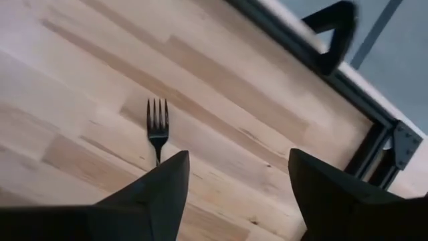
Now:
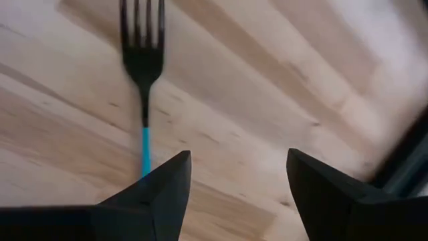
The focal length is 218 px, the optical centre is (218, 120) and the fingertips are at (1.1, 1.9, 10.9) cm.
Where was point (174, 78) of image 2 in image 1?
[175, 142]
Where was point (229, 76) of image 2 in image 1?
[205, 139]
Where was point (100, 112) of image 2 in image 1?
[135, 162]
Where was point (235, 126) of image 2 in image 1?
[211, 168]
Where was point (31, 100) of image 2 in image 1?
[101, 156]
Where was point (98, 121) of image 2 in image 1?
[133, 167]
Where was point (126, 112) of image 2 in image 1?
[148, 161]
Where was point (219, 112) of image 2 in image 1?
[201, 159]
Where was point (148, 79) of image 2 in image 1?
[160, 143]
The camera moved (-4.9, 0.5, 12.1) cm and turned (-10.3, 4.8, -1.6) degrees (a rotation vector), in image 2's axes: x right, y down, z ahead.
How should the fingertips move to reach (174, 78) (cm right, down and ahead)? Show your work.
In image 1: (175, 142)
Lens distortion: small
Corrected for the turn = (175, 142) rotated by (10.3, -4.8, 1.6) degrees = (156, 101)
Disparity in y = 101 − 78 = 23 px
Pixels from centre = 101 − 120 = -19 px
Depth = (focal length × move down − pixels from centre × move ahead) / disparity = (218 × 0.5 − (-19) × 12.1) / 23 = (109 − (-229.9)) / 23 = 338.9 / 23 = 14.7 cm
Right of the camera = (x − centre x) × depth / focal length = (174 − 218) × 14.7 / 218 = -3.0 cm
Down from the camera = (y − centre y) × depth / focal length = (78 − 120) × 14.7 / 218 = -2.8 cm
From the fingertips = (right, down, depth) − fingertips = (-3.0, -2.8, 14.7) − (1.1, 1.9, 10.9) = (-4.1, -4.7, 3.8) cm
Between the fingers? no
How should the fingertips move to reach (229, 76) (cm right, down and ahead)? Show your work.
In image 1: (205, 139)
Lens distortion: small
Corrected for the turn = (205, 139) rotated by (10.3, -4.8, 1.6) degrees = (186, 99)
Disparity in x = 186 − 229 = -43 px
Pixels from centre = 186 − 218 = -32 px
Depth = (focal length × move right − pixels from centre × move ahead) / disparity = (218 × (-4.9) − (-32) × 12.1) / (-43) = (-1068.2 − (-387.2)) / (-43) = -681 / (-43) = 15.8 cm
Right of the camera = (x − centre x) × depth / focal length = (229 − 218) × 15.8 / 218 = 0.8 cm
Down from the camera = (y − centre y) × depth / focal length = (76 − 120) × 15.8 / 218 = -3.2 cm
From the fingertips = (right, down, depth) − fingertips = (0.8, -3.2, 15.8) − (1.1, 1.9, 10.9) = (-0.3, -5.1, 4.9) cm
Between the fingers? no
